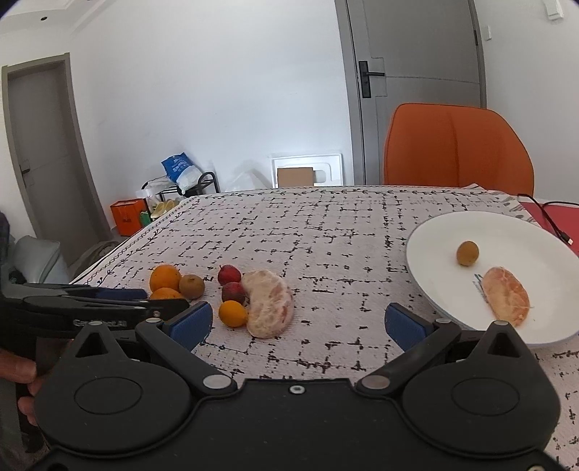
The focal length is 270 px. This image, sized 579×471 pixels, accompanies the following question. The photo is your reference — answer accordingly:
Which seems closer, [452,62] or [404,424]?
[404,424]

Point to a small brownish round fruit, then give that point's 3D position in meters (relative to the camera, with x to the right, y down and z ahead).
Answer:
(467, 253), at (0.176, 0.014, 0.240)

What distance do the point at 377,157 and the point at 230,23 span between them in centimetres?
135.1

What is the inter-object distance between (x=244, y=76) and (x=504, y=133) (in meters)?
1.56

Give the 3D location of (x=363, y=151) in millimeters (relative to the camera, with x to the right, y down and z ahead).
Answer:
(416, -552, 1594)

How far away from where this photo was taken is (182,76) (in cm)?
160.4

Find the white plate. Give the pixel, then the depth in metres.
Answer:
[427,236], 0.259 metres

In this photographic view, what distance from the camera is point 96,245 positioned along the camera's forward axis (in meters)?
2.21

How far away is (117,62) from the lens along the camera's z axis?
62.59 inches

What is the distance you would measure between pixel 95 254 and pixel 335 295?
102.32 inches

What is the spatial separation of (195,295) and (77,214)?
8.742 ft

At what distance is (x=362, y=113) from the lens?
148.0 cm

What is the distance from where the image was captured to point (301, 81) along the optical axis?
147.6cm

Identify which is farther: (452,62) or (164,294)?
(452,62)

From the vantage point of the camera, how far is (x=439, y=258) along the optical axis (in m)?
0.25

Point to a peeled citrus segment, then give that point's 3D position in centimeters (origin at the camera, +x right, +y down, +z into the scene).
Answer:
(506, 296), at (18.0, 4.9, 17.8)

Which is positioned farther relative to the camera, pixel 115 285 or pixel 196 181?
pixel 196 181

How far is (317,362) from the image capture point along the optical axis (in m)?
0.19

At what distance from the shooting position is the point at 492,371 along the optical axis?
0.166 ft

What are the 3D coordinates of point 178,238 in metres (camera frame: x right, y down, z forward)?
(-0.193, -0.002, 0.409)
